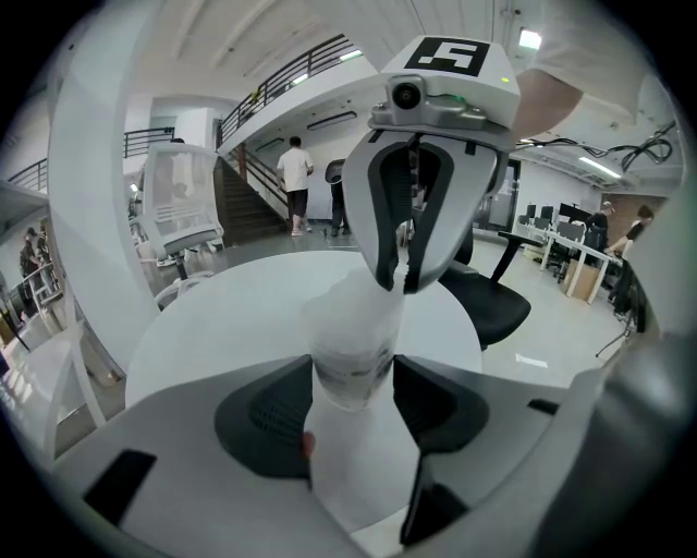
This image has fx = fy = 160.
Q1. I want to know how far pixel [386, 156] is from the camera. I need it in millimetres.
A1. 103 millimetres

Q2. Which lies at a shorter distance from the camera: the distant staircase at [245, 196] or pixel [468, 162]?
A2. pixel [468, 162]

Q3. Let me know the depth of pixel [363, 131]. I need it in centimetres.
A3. 269 centimetres

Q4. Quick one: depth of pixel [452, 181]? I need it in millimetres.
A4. 86 millimetres

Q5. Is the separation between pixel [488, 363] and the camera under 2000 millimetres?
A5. yes

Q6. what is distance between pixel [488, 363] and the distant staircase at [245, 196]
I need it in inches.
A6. 178 inches

